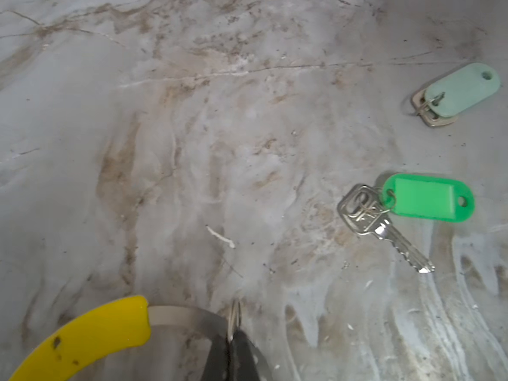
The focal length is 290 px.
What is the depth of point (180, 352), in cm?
14.4
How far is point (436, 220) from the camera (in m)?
0.156
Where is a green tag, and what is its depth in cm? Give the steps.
Location: (417, 196)
Edges: (381, 192), (474, 203)
Span in pixels = √((474 − 381)² + (203 − 192)²) = 94 px
Actual span ≈ 5.0 cm
Distance = focal length × actual span / span in pixels = 290 × 5.0 / 94 = 15.4 cm
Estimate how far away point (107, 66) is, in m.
0.200
